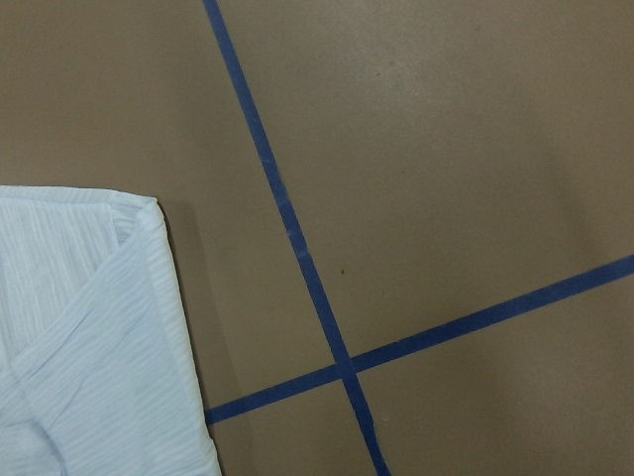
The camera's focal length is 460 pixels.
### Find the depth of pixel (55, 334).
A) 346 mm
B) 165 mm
A)

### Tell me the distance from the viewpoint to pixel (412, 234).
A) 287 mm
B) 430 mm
A)

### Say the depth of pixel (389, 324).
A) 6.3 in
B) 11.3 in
B)

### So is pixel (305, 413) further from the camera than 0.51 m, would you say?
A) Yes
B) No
B)

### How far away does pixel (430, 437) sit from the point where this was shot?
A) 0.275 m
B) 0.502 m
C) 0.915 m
A)

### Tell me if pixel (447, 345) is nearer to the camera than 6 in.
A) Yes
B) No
B)

